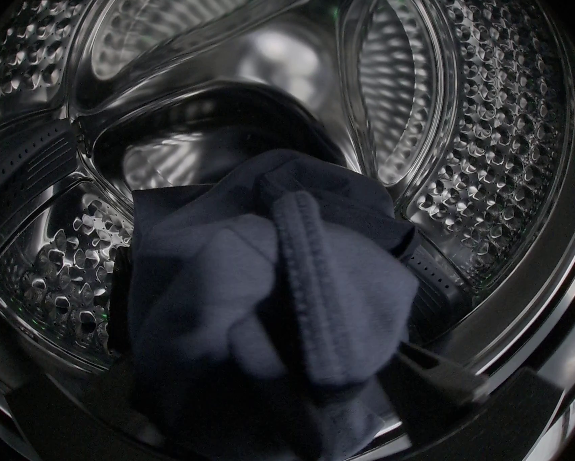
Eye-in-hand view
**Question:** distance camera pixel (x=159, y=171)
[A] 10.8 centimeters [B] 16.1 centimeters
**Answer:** [B]

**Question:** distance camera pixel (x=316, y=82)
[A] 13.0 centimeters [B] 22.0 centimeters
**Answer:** [A]

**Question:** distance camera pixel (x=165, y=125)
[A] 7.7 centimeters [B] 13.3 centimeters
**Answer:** [B]

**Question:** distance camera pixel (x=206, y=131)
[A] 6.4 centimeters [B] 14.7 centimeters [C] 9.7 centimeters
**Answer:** [B]

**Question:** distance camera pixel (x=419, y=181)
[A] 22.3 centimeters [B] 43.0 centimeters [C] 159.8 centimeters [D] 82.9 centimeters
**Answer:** [A]

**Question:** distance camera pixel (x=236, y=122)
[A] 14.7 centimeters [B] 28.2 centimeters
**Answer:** [A]

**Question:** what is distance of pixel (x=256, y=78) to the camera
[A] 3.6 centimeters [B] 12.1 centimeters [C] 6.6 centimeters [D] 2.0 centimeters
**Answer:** [B]

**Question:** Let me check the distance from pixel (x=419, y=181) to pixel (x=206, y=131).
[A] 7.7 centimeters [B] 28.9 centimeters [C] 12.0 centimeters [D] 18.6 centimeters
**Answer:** [B]

